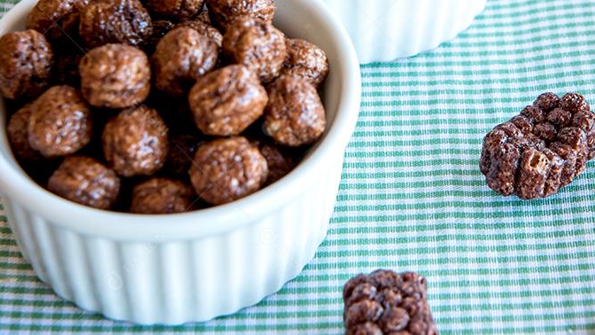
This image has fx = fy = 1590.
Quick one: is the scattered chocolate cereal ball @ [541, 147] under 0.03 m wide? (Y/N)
Y
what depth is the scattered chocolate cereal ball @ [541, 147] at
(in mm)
Looks like 355 mm.
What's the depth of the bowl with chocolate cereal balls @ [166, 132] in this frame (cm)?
Maybe 31.6 cm.
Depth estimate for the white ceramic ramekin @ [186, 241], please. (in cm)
The depth is 31.0 cm.
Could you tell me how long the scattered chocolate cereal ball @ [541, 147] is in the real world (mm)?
Approximately 28 mm.
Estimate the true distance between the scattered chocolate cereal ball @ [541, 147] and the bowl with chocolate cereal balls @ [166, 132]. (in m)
About 0.088 m apart.
